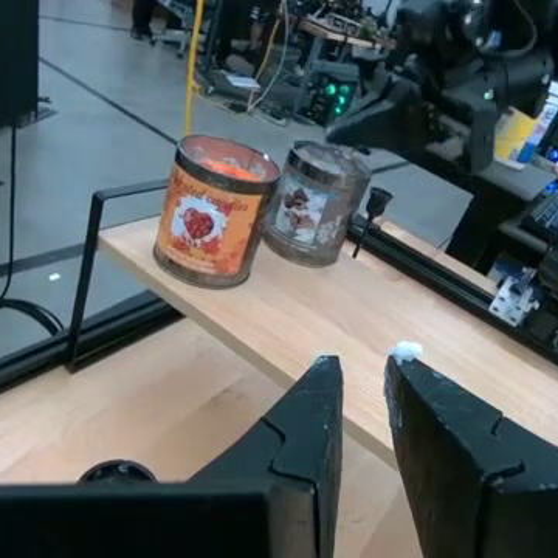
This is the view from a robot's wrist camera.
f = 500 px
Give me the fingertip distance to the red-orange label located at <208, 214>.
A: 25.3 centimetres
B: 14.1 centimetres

A

